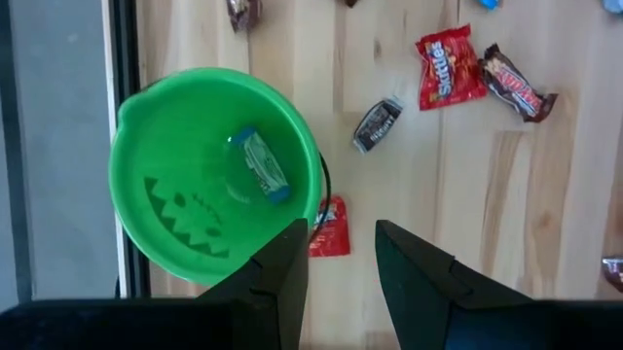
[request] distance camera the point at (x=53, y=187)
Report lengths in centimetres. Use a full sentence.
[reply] Judging by eye, the point at (x=53, y=187) is 131.4 centimetres from the camera.
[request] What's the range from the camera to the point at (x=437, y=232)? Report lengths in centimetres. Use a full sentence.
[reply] The estimated depth of the point at (x=437, y=232) from the camera is 36.4 centimetres.
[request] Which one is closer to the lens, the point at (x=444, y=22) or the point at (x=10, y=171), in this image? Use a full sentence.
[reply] For the point at (x=444, y=22) versus the point at (x=10, y=171), closer to the camera is the point at (x=444, y=22).
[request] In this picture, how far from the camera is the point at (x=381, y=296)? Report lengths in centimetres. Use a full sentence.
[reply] In this image, the depth of the point at (x=381, y=296) is roughly 38.0 centimetres.
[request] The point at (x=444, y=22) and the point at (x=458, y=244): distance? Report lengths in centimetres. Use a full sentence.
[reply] As the crow flies, the point at (x=444, y=22) to the point at (x=458, y=244) is 24.6 centimetres.
